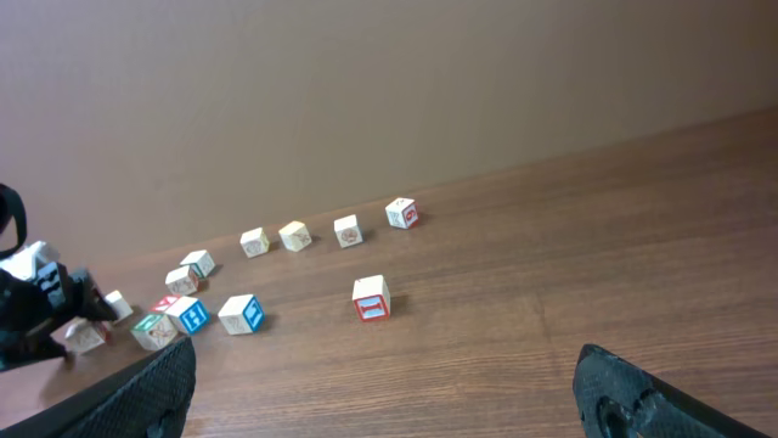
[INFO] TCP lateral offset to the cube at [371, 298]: Left 15 mm.
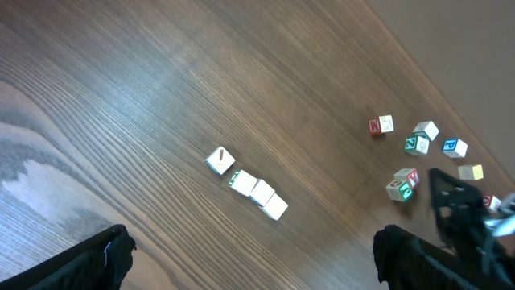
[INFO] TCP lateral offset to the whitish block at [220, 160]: Left 54 mm.
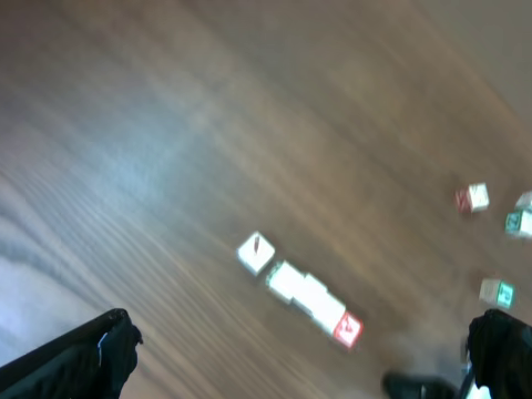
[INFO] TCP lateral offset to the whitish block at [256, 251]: Left 57 mm.
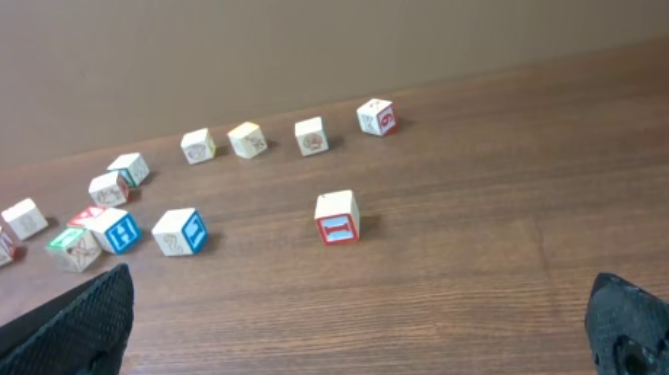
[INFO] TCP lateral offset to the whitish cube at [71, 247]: Left 267 mm.
